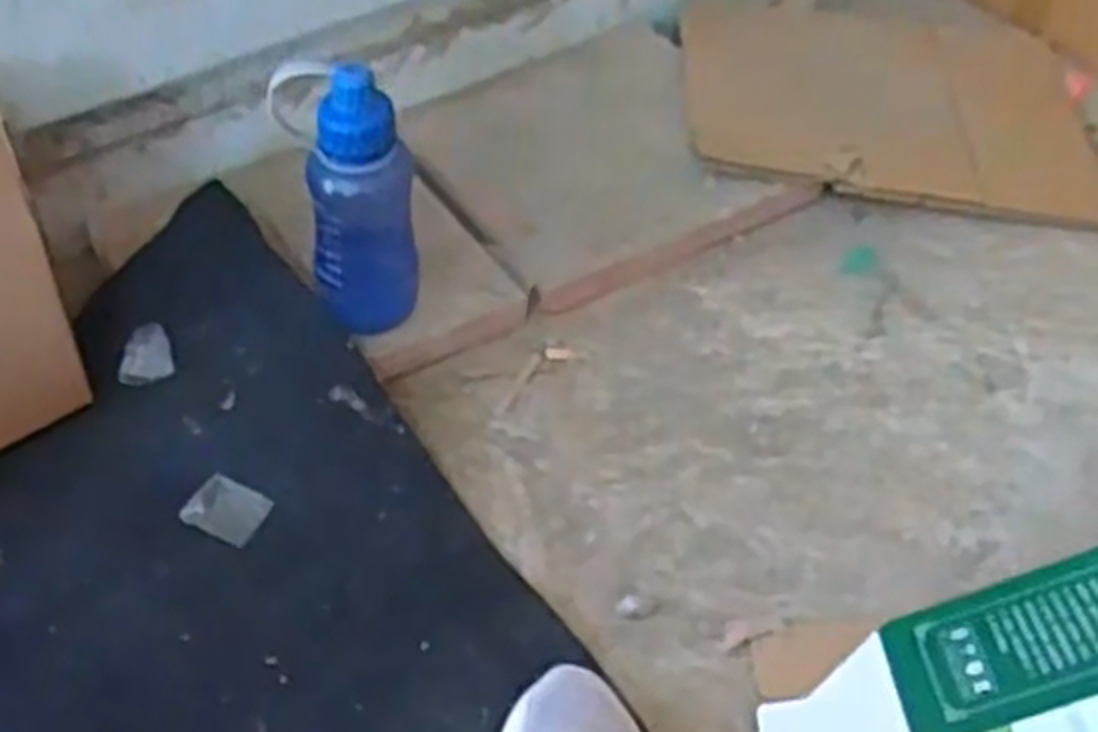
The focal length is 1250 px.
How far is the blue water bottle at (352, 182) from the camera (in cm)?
95.7
